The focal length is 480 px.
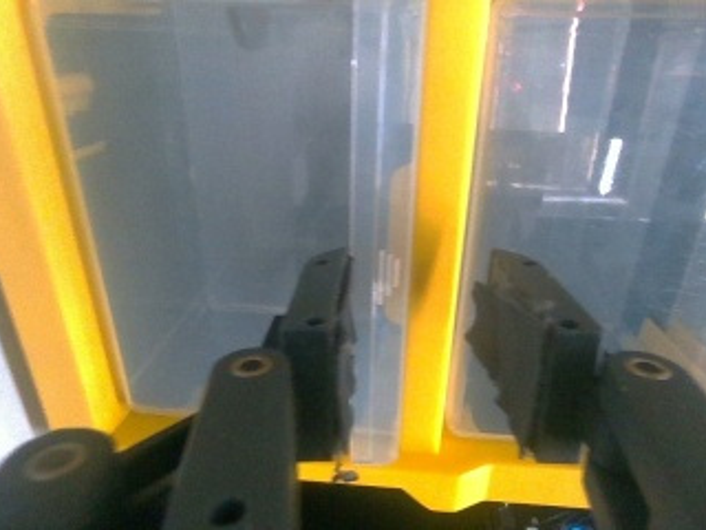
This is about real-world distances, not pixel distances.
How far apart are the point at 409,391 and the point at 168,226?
76mm

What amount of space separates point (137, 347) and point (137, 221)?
0.039 metres

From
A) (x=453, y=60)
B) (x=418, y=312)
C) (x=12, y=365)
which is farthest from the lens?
(x=12, y=365)

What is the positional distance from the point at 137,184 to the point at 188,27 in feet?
0.129

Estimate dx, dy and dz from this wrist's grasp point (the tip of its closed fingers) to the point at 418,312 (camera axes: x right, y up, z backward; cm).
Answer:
(0.3, -0.5, -0.5)

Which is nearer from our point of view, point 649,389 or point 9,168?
point 649,389

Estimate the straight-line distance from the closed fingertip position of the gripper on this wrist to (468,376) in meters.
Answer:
0.032

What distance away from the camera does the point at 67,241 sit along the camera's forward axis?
4.75 inches

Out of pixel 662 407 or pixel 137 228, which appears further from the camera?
pixel 137 228

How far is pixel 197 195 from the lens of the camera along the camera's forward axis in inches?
4.82

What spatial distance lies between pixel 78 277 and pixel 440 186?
9.4 cm

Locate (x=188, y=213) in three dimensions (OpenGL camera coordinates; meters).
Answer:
(-0.042, 0.013, -0.124)

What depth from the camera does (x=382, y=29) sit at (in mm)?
76

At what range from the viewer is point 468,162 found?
101 mm

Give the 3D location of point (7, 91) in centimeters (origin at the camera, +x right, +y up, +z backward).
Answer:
(-7.1, 3.6, -10.1)

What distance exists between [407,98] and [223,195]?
54mm

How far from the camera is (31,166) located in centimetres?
10.8

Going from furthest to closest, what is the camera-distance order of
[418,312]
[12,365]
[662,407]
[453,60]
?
1. [12,365]
2. [418,312]
3. [453,60]
4. [662,407]

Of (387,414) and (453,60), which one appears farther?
(387,414)

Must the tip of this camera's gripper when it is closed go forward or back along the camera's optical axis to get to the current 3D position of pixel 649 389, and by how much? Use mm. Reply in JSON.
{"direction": "back", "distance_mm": 49}

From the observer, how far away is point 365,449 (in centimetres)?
13.1

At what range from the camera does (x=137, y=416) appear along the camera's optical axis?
0.139 m

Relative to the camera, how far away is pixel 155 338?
13.8 centimetres

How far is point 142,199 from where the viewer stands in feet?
0.401

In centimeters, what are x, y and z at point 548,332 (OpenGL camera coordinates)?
(3.0, -1.0, -7.3)

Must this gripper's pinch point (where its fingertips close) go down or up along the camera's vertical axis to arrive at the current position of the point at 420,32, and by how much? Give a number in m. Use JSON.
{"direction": "up", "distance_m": 0.051}

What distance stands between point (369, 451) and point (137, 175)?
9.4 centimetres
